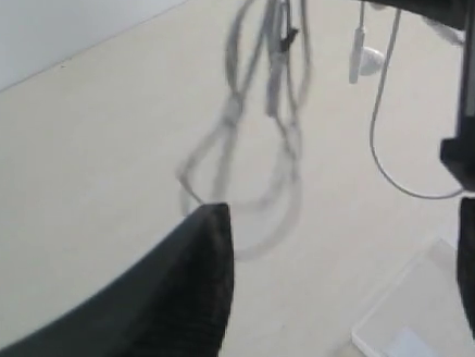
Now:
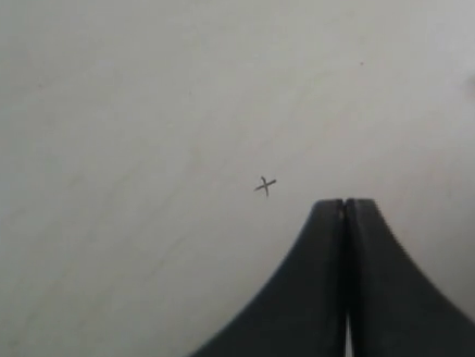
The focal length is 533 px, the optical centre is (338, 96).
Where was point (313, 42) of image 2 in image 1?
[250, 309]
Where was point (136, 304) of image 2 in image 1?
out of view
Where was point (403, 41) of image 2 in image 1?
[318, 300]
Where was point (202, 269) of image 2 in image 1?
out of view
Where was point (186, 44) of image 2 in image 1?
hidden
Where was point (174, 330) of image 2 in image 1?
out of view
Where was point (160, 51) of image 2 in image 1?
hidden
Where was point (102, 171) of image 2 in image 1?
out of view
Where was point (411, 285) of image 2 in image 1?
on the gripper
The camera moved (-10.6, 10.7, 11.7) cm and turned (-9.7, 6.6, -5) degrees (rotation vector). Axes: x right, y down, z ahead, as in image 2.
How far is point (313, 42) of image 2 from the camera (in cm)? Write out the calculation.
Same point in image 1: (250, 309)
Lens distortion: small
Corrected for the turn = (250, 309) rotated by (9.7, -6.6, 5) degrees = (177, 204)
Shift in y = 204 - 42 = 162 px
Pixels from centre = 204 - 96 = 108 px
Depth = (focal length * move down - pixels from centre * move ahead) / shift = (533 * 10.7 - 108 * 11.7) / 162 = (5703.1 - 1263.6) / 162 = 4439.5 / 162 = 27.4 cm
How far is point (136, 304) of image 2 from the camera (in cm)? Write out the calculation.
Same point in image 1: out of view, so can't triangulate
Depth by eye ~ 20.6 cm
